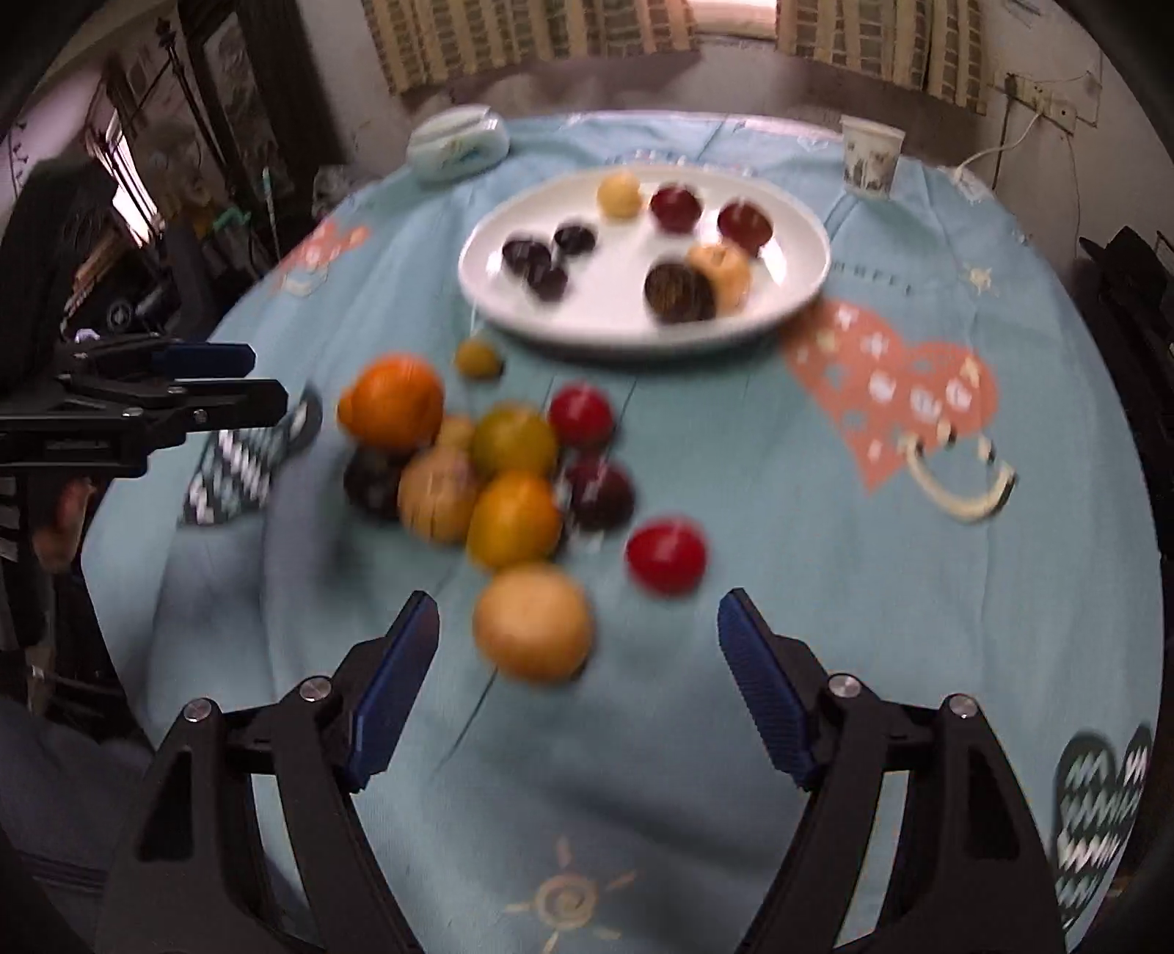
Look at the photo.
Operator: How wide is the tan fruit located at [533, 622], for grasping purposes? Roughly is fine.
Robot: Around 5cm
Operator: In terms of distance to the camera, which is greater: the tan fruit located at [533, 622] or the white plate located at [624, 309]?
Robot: The white plate
